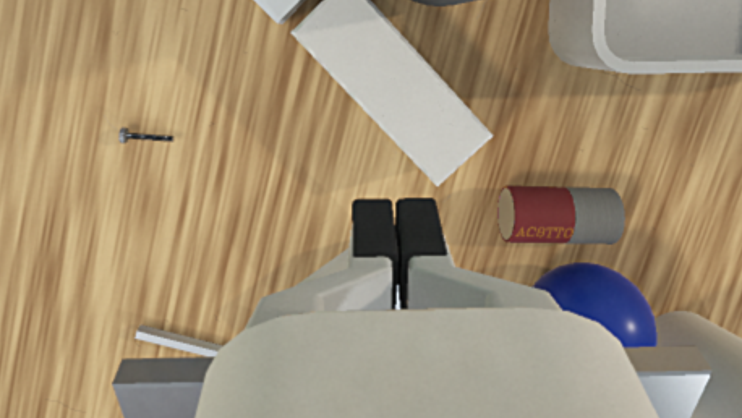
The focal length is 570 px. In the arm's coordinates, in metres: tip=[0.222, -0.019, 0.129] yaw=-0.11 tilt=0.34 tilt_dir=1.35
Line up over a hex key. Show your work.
Hex key: at (177, 341)
Where the gripper would land: (363, 139)
Offset right in the picture ≈ -0.090 m
Offset up in the picture ≈ -0.094 m
Picture right, in the arm's axes = (cos(yaw), sin(yaw)) = (cos(-0.11), sin(-0.11)) = (0.994, -0.110)
Picture up, in the arm's axes = (-sin(yaw), cos(yaw)) = (0.110, 0.994)
Move = offset right · picture right + offset up · picture up = -0.090 · (0.994, -0.110) + (-0.094) · (0.110, 0.994) = (-0.100, -0.084) m
Goal = tip + move = (0.222, -0.019) + (-0.100, -0.084) = (0.122, -0.103) m
Length of the move = √((-0.100)² + (-0.084)²) = 0.131 m
Already lined up (within 0.02 m)? 0.131 ≥ 0.02, so no
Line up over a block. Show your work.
Block: at (391, 81)
Where the gripper would land: (363, 139)
Offset right in the picture ≈ 0.009 m
Offset up in the picture ≈ 0.029 m
Picture right, in the arm's axes = (cos(yaw), sin(yaw)) = (cos(-0.11), sin(-0.11)) = (0.994, -0.110)
Picture up, in the arm's axes = (-sin(yaw), cos(yaw)) = (0.110, 0.994)
Move = offset right · picture right + offset up · picture up = 0.009 · (0.994, -0.110) + 0.029 · (0.110, 0.994) = (0.012, 0.028) m
Goal = tip + move = (0.222, -0.019) + (0.012, 0.028) = (0.234, 0.009) m
Length of the move = √(0.012² + 0.028²) = 0.030 m
Already lined up (within 0.02 m)? 0.030 ≥ 0.02, so no
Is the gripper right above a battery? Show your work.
Battery: at (561, 214)
Where the gripper would land: (363, 139)
Offset right in the picture ≈ 0.085 m
Offset up in the picture ≈ -0.030 m
Picture right, in the arm's axes = (cos(yaw), sin(yaw)) = (cos(-0.11), sin(-0.11)) = (0.994, -0.110)
Picture up, in the arm's axes = (-sin(yaw), cos(yaw)) = (0.110, 0.994)
Move = offset right · picture right + offset up · picture up = 0.085 · (0.994, -0.110) + (-0.030) · (0.110, 0.994) = (0.081, -0.039) m
Goal = tip + move = (0.222, -0.019) + (0.081, -0.039) = (0.303, -0.058) m
Length of the move = √(0.081² + (-0.039)²) = 0.090 m
Lined up (within 0.02 m)? 0.090 ≥ 0.02, so no
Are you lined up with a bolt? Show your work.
Bolt: at (128, 135)
Where the gripper would land: (363, 139)
Offset right in the picture ≈ -0.105 m
Offset up in the picture ≈ 0.004 m
Picture right, in the arm's axes = (cos(yaw), sin(yaw)) = (cos(-0.11), sin(-0.11)) = (0.994, -0.110)
Picture up, in the arm's axes = (-sin(yaw), cos(yaw)) = (0.110, 0.994)
Move = offset right · picture right + offset up · picture up = -0.105 · (0.994, -0.110) + 0.004 · (0.110, 0.994) = (-0.104, 0.016) m
Goal = tip + move = (0.222, -0.019) + (-0.104, 0.016) = (0.118, -0.003) m
Length of the move = √((-0.104)² + 0.016²) = 0.105 m
Lined up (within 0.02 m)? 0.105 ≥ 0.02, so no
